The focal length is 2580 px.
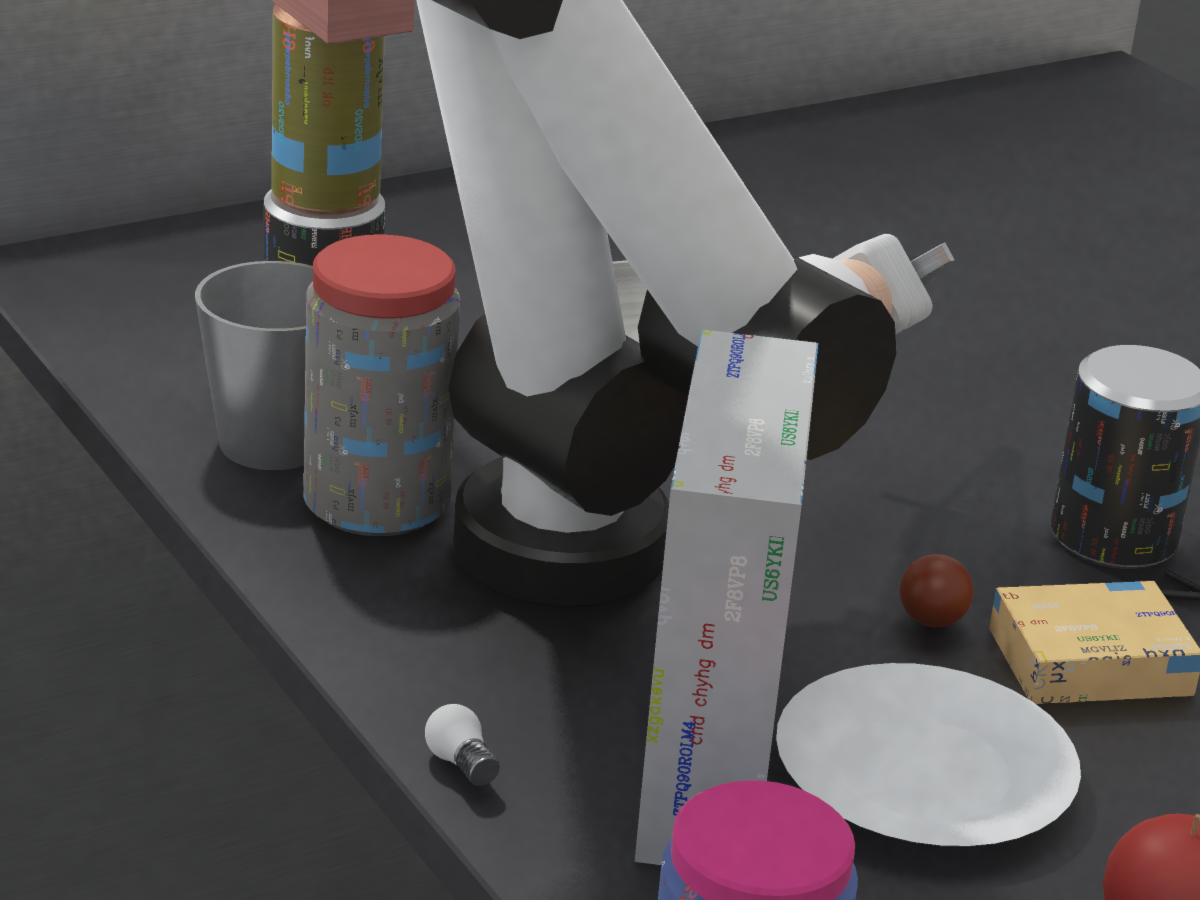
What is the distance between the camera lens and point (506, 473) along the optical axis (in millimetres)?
1406

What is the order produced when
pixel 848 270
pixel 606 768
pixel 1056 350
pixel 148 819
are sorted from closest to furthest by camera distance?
pixel 606 768 < pixel 848 270 < pixel 1056 350 < pixel 148 819

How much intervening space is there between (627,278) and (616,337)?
13.86 inches

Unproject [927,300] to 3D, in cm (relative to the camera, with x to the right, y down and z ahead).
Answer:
(18.7, -8.5, 146.8)

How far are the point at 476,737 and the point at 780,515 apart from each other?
227 millimetres

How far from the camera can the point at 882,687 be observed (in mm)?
1332

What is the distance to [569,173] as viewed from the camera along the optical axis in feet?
4.147

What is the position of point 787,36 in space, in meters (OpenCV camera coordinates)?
(0.146, -0.323, 2.011)

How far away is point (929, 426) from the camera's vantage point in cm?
160.4

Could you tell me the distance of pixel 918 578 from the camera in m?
1.387

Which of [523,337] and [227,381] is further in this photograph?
[227,381]

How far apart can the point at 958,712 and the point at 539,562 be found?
0.236 meters

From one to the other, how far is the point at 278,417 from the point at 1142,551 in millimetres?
499

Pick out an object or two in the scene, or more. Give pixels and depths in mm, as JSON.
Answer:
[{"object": "ball", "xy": [936, 590], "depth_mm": 1381}, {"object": "jar", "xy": [380, 384], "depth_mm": 1393}]

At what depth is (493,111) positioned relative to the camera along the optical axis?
4.057 feet

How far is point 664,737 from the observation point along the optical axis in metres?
1.175

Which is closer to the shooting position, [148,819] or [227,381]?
[227,381]

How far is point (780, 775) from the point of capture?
1280mm
